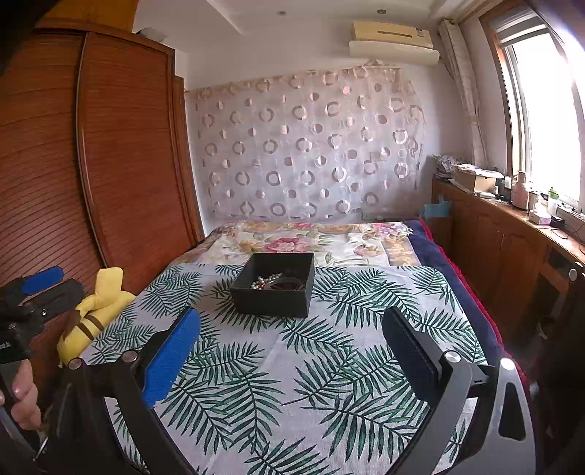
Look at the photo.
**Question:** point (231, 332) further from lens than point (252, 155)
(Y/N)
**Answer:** N

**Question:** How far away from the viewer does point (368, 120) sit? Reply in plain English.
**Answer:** Depth: 1.745 meters.

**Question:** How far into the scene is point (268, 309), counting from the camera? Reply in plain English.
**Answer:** Estimated at 0.359 meters.

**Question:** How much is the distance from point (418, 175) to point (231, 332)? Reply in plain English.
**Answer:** Close to 2.182 meters.

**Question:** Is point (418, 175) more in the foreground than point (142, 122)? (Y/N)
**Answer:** N

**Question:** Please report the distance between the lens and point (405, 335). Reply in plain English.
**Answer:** 0.082 meters.

